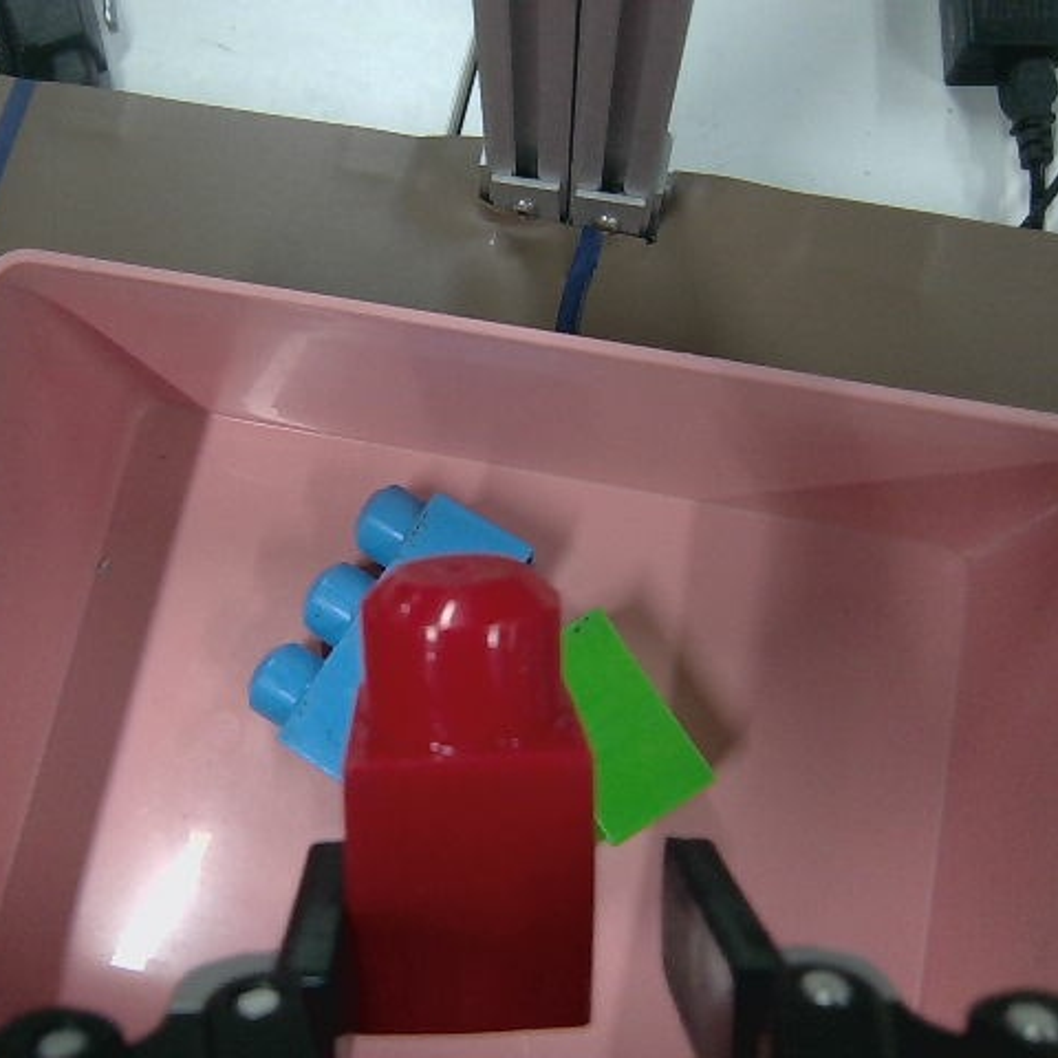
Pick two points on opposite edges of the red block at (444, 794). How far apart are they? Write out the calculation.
Real size ≈ 3.2 cm
Edge pixels: (347, 796), (591, 792)
Size in the image = sqrt((591 - 347)^2 + (796 - 792)^2) = 244 px
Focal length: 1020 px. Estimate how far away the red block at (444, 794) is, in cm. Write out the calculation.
Depth = focal length * real size / size in the image = 1020 * 3.2 / 244 = 13.4 cm
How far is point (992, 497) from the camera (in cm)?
29.9
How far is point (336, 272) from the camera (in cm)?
39.0
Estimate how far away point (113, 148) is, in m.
0.413
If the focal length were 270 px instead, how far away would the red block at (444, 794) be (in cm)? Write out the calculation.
Depth = focal length * real size / size in the image = 270 * 3.2 / 244 = 3.5 cm
